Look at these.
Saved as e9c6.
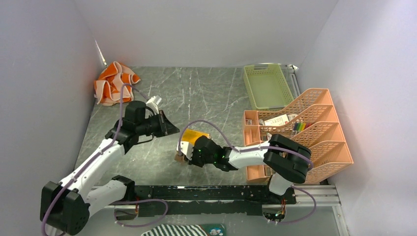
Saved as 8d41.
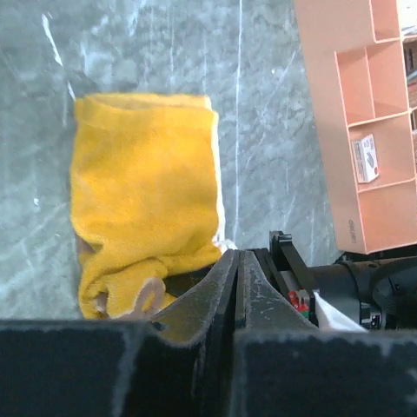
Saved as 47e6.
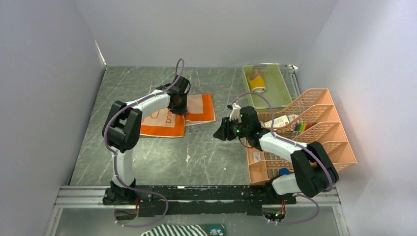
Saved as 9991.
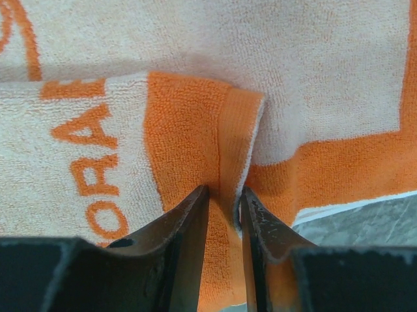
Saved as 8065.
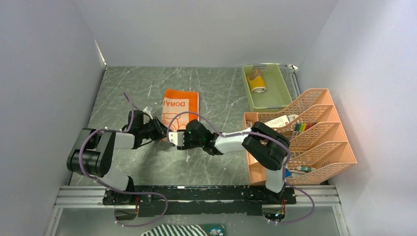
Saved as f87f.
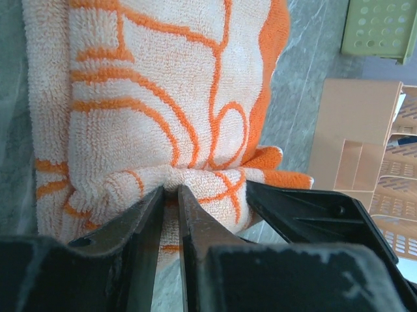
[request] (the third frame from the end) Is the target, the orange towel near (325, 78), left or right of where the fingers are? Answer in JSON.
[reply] {"result": "right"}
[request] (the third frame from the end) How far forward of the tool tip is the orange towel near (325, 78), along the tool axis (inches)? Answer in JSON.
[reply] {"result_in": 1.9}
